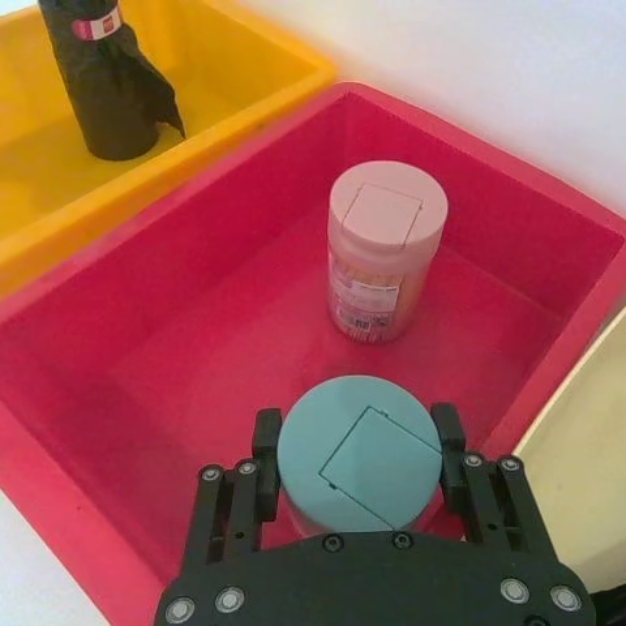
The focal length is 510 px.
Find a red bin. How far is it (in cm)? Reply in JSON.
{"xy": [541, 254], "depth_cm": 25.8}
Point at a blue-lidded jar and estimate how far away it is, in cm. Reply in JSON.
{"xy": [360, 463], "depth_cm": 13.6}
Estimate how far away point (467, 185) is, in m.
0.27
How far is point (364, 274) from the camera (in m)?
0.22
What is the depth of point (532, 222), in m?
0.25
